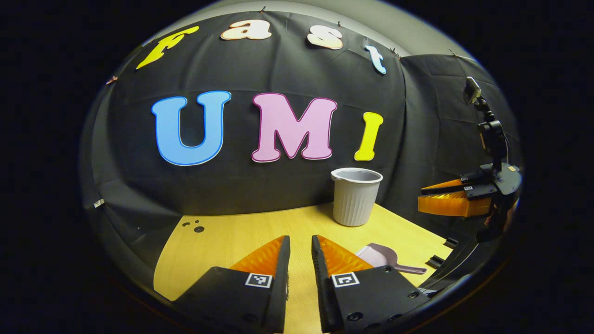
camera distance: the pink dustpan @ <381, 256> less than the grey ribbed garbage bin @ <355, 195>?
Yes.
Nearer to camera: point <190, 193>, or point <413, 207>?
Point <190, 193>.
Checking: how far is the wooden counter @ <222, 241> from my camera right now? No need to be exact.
Roughly 452 millimetres.
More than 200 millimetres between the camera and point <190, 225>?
Yes.
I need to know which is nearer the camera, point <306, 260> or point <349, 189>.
Point <306, 260>.
